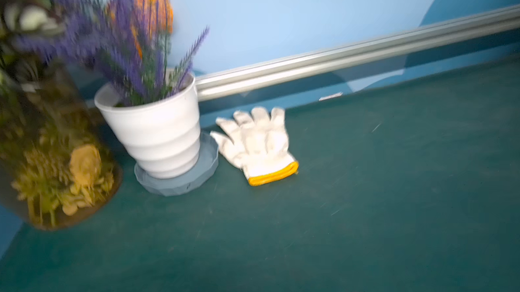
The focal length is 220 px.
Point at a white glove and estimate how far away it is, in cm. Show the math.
Location: (256, 145)
Edge pixels: (223, 155), (288, 137)
Apparent span = sqrt((288 - 223)^2 + (155 - 137)^2) = 67 px
True span ≈ 10.0 cm
Depth = focal length * true span / apparent span = 220 * 10.0 / 67 = 32.8 cm
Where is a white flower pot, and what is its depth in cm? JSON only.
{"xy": [157, 131], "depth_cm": 25.3}
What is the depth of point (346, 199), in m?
0.257
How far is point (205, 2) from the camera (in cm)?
34.3
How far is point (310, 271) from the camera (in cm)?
20.9
